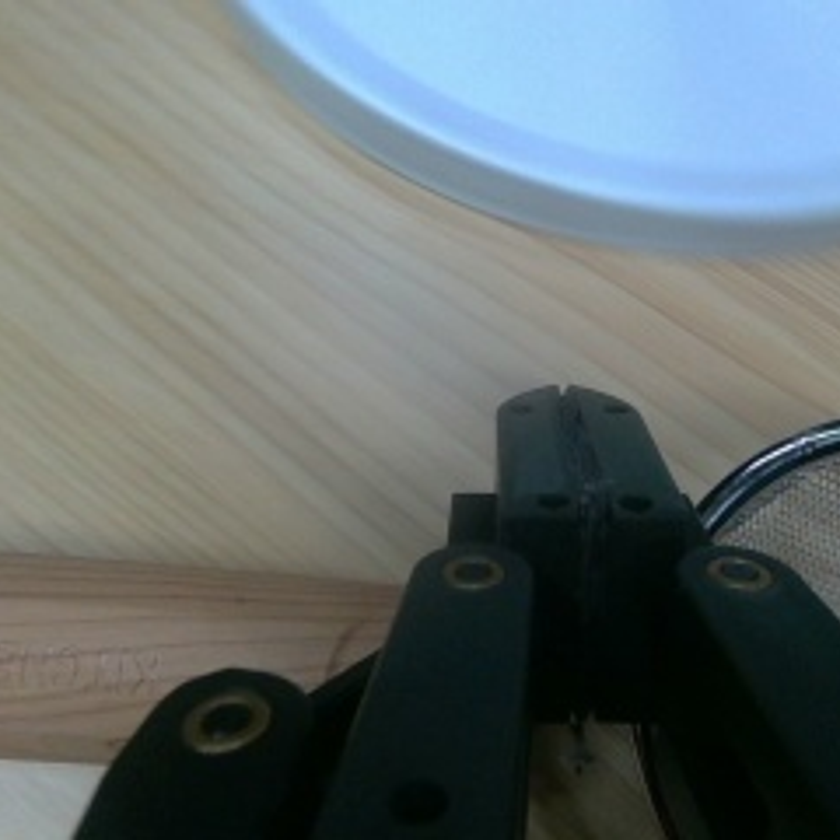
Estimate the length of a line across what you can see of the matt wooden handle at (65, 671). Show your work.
True size ≈ 2.6 cm
Endpoints: (60, 757), (72, 561)
Size in the image = sqrt((72 - 60)^2 + (757 - 561)^2) = 196 px
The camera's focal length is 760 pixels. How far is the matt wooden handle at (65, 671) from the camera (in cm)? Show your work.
Distance from the camera = focal length * true size / size in the image = 760 * 2.6 / 196 = 10.1 cm
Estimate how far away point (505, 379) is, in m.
0.129
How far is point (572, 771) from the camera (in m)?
0.086
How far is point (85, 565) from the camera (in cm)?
10.8
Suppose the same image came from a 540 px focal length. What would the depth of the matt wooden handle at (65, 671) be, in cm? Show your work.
Distance from the camera = focal length * true size / size in the image = 540 * 2.6 / 196 = 7.2 cm
